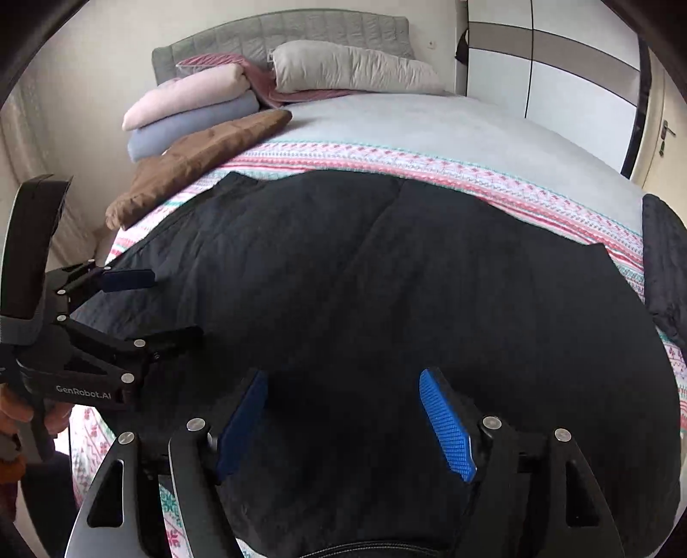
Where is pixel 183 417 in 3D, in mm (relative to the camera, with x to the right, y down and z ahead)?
(-90, 66, 116)

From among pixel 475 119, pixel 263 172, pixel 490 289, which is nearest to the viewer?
pixel 490 289

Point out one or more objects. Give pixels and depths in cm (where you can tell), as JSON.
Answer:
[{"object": "brown garment", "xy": [193, 163], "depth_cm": 46.1}, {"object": "grey pillow", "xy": [352, 69]}, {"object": "large black quilted garment", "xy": [387, 279], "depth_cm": 16.8}]

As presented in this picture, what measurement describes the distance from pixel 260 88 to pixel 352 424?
1.277 metres

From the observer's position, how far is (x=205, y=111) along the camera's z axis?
2.506 ft

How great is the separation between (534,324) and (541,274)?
59mm

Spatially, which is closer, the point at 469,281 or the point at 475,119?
the point at 469,281

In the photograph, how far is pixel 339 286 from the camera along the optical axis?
16.6 cm

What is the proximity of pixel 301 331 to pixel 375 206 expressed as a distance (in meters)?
0.138

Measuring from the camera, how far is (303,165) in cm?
45.1

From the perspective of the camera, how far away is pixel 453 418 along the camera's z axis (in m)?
0.076

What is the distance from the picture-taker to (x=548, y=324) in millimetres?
145

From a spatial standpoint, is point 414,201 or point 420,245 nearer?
point 420,245

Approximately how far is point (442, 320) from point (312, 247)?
104mm

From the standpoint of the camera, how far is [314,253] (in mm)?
187

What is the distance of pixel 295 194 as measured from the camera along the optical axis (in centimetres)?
24.7

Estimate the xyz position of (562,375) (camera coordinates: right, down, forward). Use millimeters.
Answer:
(135, 48, 120)

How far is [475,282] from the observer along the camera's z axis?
167mm
